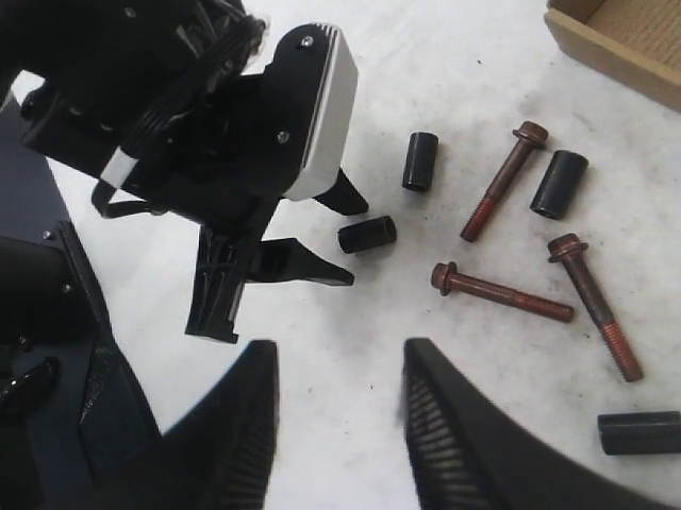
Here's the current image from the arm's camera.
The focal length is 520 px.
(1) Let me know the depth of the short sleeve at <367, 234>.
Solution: 322 mm
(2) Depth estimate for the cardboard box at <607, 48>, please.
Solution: 250 mm
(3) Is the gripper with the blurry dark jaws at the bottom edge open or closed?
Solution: It is open.
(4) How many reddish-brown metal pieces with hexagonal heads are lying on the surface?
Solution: There are three of them.
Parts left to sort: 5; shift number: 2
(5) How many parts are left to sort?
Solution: There are 5 parts left to sort.
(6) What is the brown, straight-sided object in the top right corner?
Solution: A cardboard box
